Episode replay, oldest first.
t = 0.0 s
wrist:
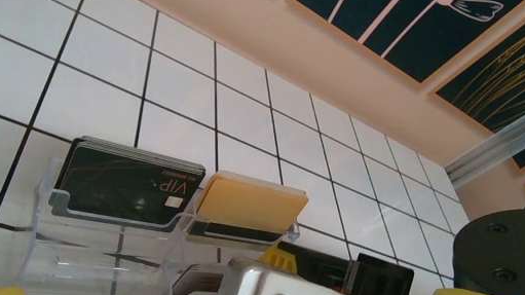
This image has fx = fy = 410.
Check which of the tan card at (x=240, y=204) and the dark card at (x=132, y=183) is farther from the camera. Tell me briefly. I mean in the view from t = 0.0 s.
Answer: Farther: the tan card
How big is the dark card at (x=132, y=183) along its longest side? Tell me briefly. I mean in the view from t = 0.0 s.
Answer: Probably 8.6 centimetres.
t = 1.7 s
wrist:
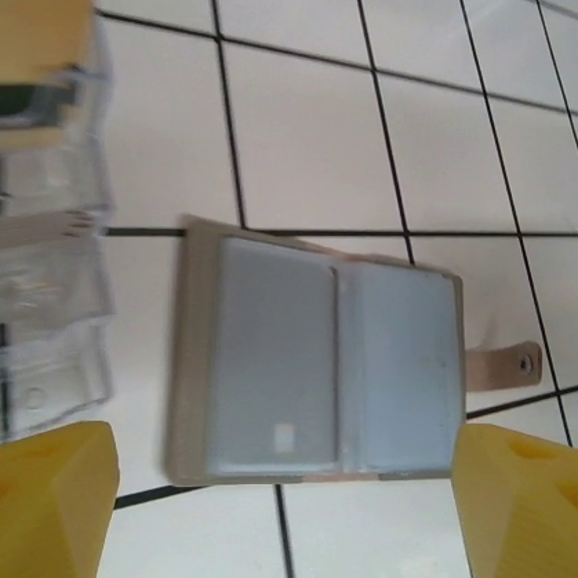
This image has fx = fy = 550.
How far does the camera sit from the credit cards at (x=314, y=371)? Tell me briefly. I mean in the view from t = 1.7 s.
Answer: Looks like 23.3 centimetres.
